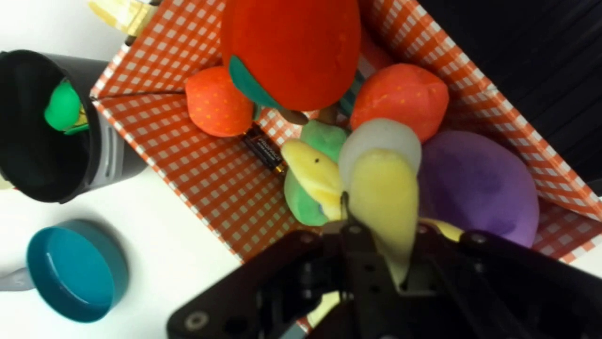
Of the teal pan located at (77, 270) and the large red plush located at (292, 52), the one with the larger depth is the teal pan.
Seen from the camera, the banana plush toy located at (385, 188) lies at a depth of 12.8 cm.
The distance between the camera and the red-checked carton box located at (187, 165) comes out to 24.9 cm.
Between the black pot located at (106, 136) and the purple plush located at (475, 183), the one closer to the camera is the purple plush.
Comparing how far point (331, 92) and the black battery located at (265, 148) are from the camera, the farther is the black battery located at (265, 148).
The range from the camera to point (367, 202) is 12.9 cm.
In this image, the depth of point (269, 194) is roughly 29.1 cm.
